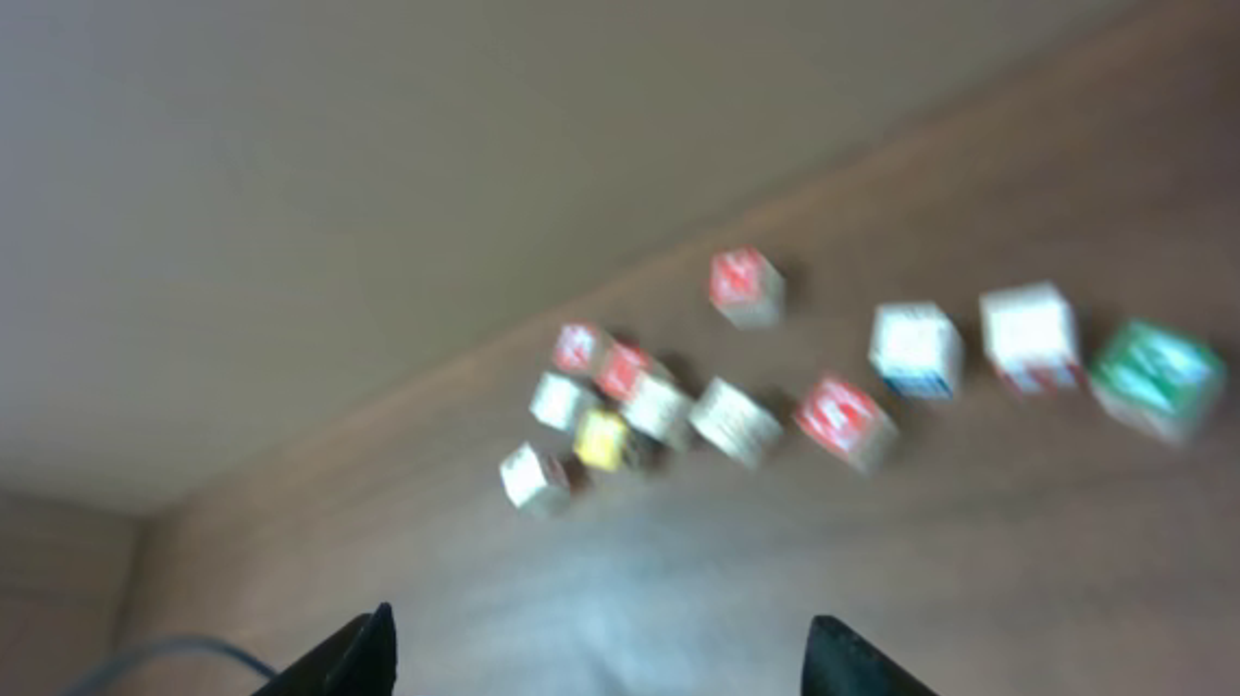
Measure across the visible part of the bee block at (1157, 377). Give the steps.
Actual size: about 3.9 cm
Endpoints: (1136, 425), (1177, 334)
Size in the image = sqrt((1177 - 1136)^2 + (425 - 334)^2) = 100 px
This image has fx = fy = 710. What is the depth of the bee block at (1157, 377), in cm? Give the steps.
Depth = focal length * actual size / size in the image = 710 * 3.9 / 100 = 27.7 cm
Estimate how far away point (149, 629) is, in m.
0.810
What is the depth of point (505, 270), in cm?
51.9
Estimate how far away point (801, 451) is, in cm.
38.6
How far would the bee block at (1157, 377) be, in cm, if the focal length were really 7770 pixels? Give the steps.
Depth = focal length * actual size / size in the image = 7770 * 3.9 / 100 = 303.0 cm
